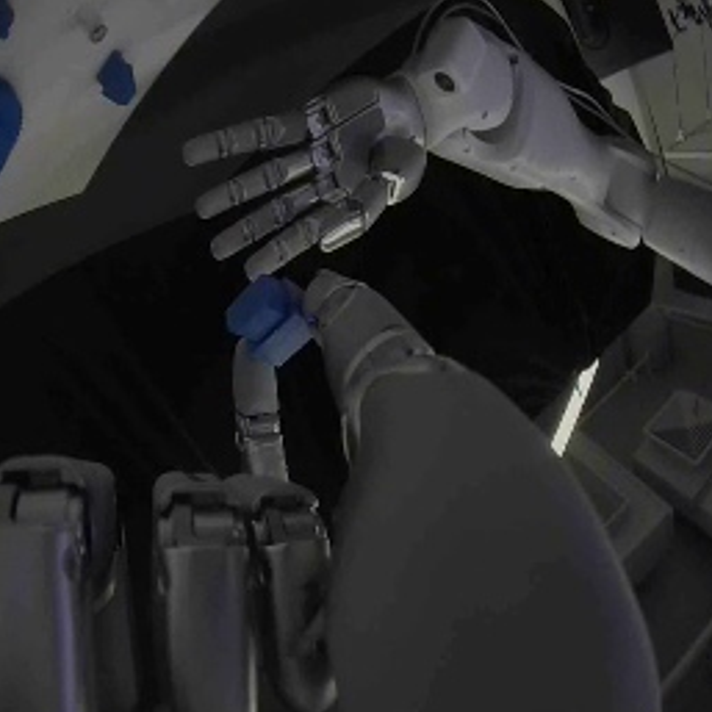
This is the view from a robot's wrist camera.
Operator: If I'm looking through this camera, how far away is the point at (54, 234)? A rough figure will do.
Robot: about 28 cm
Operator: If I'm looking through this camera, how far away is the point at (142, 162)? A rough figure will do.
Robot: about 34 cm
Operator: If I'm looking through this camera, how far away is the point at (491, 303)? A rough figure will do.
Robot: about 119 cm
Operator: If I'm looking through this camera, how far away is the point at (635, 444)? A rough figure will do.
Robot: about 236 cm
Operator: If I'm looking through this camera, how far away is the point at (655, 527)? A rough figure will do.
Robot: about 187 cm
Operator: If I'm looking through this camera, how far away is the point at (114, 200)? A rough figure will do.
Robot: about 35 cm
